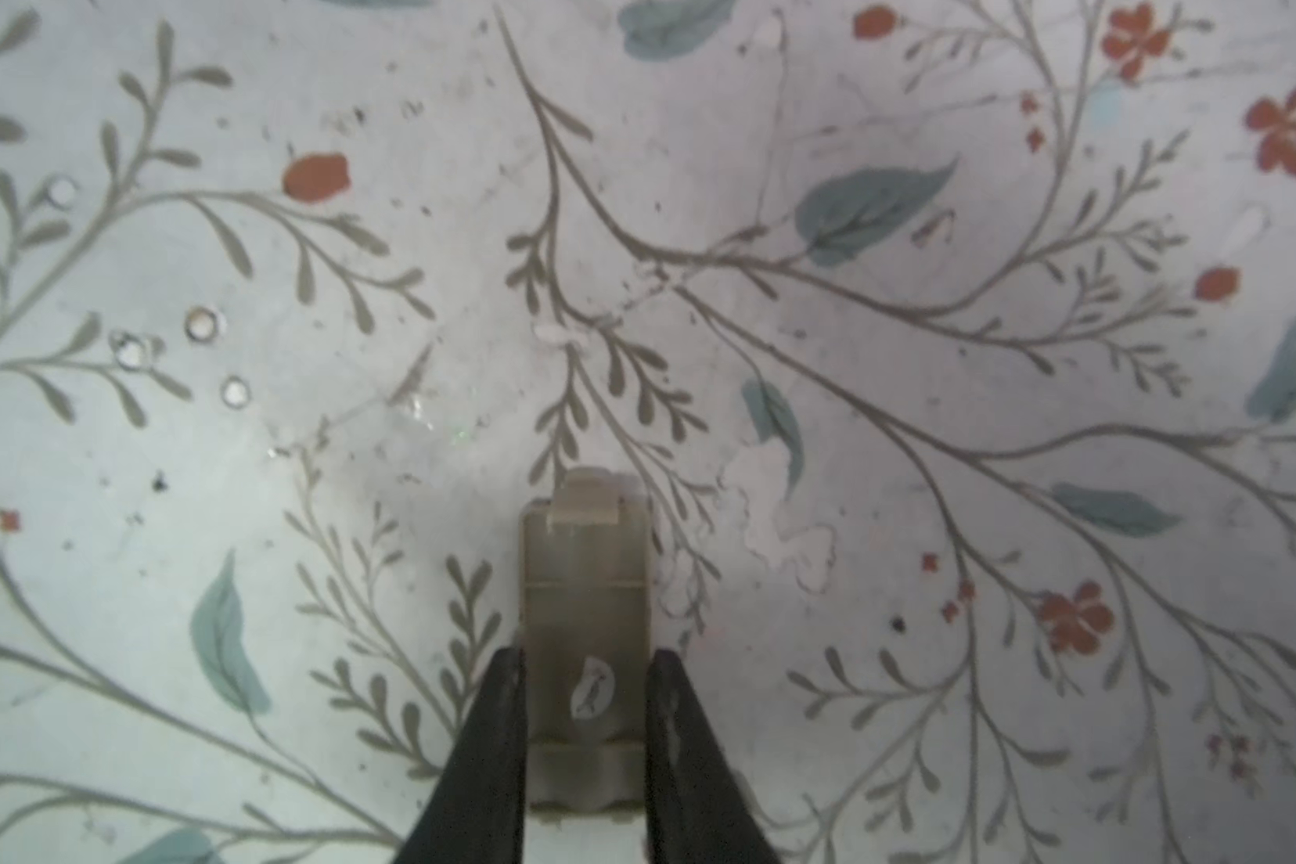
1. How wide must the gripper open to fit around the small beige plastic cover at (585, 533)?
0.9 inches
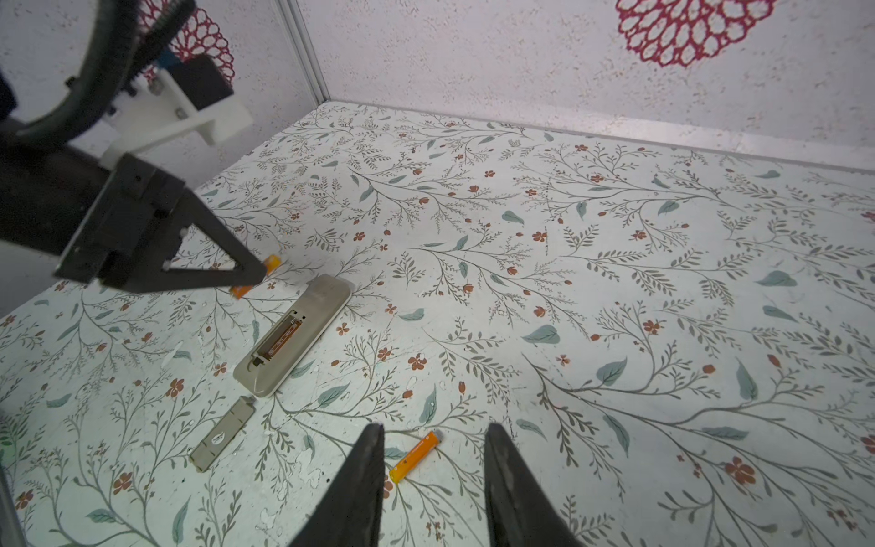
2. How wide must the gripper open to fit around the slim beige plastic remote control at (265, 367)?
1.7 inches
